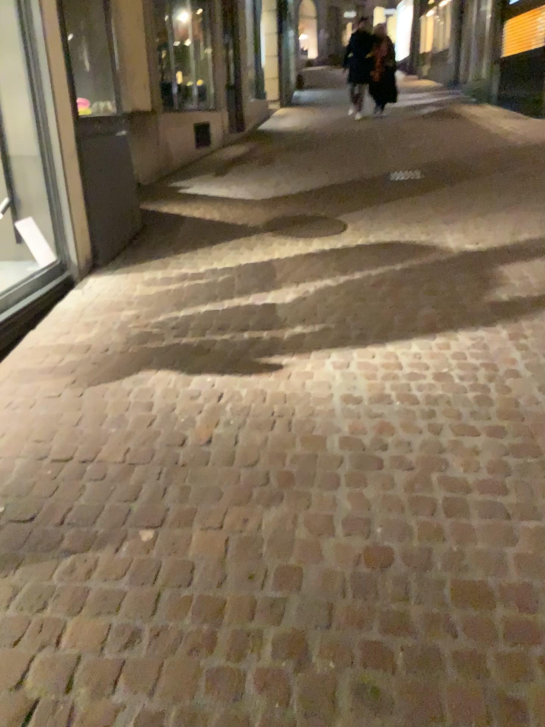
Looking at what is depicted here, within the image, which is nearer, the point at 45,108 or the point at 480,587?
the point at 480,587

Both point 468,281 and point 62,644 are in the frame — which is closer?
point 62,644

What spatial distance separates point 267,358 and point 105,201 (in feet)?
6.94

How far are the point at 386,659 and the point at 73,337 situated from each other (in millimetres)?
2290

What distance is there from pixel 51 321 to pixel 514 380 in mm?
2415

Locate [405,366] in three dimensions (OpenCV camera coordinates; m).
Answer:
(0.63, 0.05, 2.83)

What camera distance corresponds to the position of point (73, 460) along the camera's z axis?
88.0 inches

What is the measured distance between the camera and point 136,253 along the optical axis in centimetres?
446

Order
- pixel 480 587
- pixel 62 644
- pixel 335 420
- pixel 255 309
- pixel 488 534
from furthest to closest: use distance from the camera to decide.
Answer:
1. pixel 255 309
2. pixel 335 420
3. pixel 488 534
4. pixel 480 587
5. pixel 62 644

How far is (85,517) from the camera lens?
1.96 meters

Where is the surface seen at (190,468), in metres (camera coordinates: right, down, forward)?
(-0.29, 0.40, 2.17)

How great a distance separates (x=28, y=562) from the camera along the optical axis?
178 cm

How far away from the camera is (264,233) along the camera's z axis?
15.9ft

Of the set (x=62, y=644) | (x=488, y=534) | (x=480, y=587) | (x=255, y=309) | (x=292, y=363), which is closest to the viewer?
(x=62, y=644)

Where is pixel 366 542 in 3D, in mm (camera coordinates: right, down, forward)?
(286, 563, 1828)

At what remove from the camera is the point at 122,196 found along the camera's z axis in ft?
14.9

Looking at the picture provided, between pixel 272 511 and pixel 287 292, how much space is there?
196 centimetres

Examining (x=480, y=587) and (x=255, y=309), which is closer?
(x=480, y=587)

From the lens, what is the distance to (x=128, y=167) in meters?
4.66

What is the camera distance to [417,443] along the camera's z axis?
229 centimetres

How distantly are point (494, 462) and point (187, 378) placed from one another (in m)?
1.35

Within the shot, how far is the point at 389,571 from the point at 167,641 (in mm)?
638

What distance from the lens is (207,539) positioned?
6.07ft
